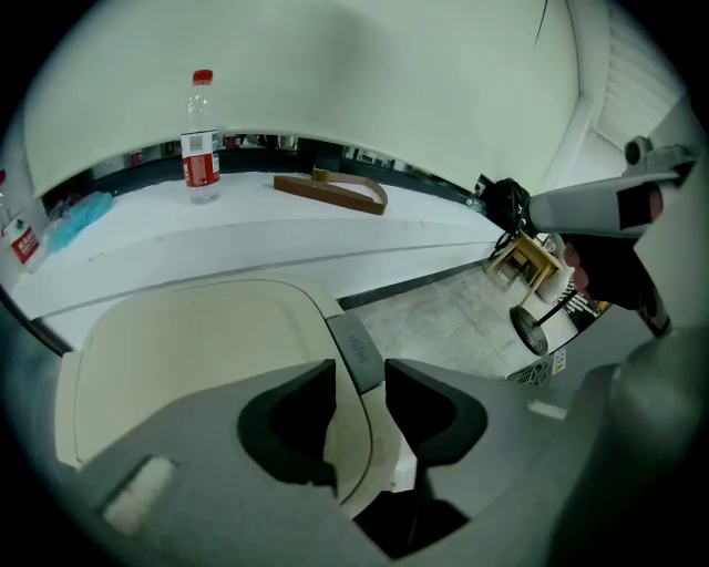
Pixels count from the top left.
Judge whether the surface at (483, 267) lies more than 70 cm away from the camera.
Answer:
Yes
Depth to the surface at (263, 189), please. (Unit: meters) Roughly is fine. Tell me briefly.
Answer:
Looking through the camera, the surface at (263, 189) is about 0.31 m away.
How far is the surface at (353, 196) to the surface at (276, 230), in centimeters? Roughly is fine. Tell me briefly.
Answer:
The distance from the surface at (353, 196) to the surface at (276, 230) is 18 cm.
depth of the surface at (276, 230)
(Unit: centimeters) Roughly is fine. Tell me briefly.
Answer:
The camera is separated from the surface at (276, 230) by 26 cm.
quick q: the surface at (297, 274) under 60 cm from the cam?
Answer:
Yes
